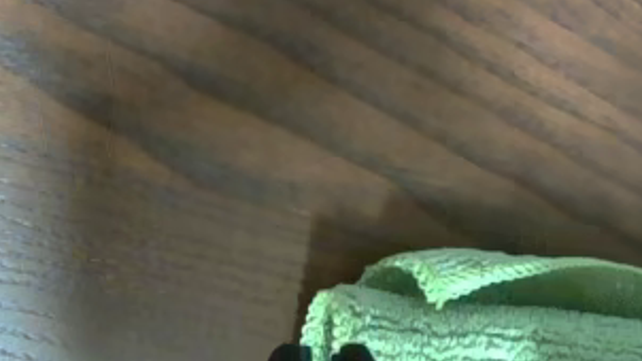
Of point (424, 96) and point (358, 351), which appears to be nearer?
point (358, 351)

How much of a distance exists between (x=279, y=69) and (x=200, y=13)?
0.02 meters

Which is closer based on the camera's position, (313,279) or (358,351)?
(358,351)

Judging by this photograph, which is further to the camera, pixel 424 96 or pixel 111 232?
pixel 424 96

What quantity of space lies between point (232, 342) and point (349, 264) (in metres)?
0.03

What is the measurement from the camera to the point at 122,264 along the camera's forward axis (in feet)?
0.51

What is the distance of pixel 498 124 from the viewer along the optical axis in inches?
7.46

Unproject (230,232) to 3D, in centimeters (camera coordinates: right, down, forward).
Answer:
(-2.1, 1.2, 16.4)

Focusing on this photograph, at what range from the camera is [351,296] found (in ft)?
0.49

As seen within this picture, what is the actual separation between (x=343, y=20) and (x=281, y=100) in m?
0.03

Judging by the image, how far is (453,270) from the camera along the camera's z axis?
0.506 ft

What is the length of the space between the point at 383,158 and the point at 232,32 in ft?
0.16

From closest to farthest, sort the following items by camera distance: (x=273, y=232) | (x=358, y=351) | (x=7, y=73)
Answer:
(x=358, y=351) → (x=7, y=73) → (x=273, y=232)

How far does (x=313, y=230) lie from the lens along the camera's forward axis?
6.75 inches

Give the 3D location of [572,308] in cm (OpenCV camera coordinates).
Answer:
(6.4, 3.2, 17.8)

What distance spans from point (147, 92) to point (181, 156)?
0.054 ft

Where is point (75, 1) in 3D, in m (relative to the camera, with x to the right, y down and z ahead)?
(-0.053, -0.039, 0.147)

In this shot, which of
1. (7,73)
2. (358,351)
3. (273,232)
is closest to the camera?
(358,351)

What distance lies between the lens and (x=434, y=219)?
18.4cm

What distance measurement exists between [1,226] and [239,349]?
6.1 centimetres

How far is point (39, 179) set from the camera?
0.483 feet

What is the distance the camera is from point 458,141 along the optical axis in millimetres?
185

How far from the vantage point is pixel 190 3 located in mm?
156
